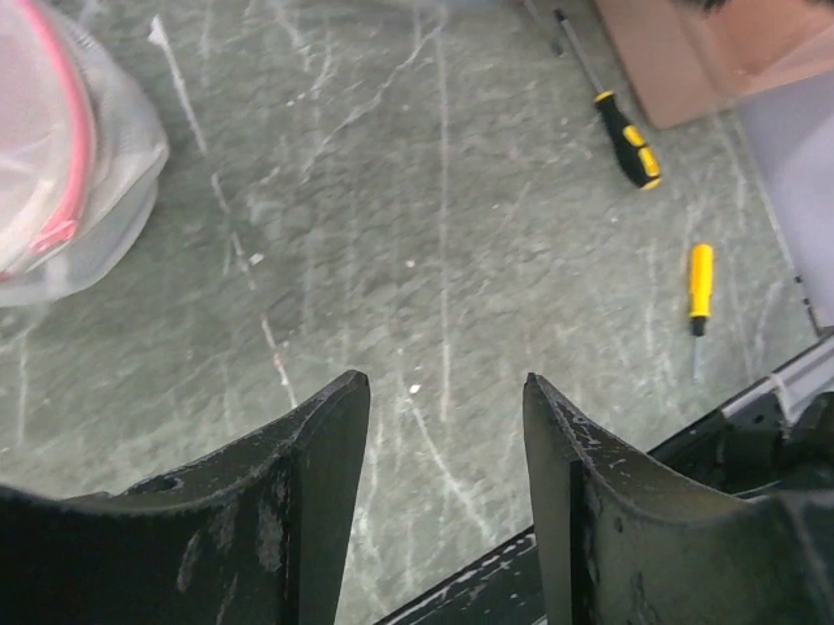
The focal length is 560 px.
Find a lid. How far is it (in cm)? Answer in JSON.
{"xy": [3, 104], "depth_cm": 23.5}
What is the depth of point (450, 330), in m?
0.44
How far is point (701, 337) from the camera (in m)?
0.57
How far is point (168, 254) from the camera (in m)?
0.35
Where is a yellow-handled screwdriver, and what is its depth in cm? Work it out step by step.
Pixel: (701, 287)
Edges: (696, 380), (703, 244)
Size in the image = √((703 - 696)² + (380 - 244)²) = 136 px
Actual size ≈ 14.1 cm
Distance from the camera = focal length × actual size / size in the image = 560 × 14.1 / 136 = 58.1 cm
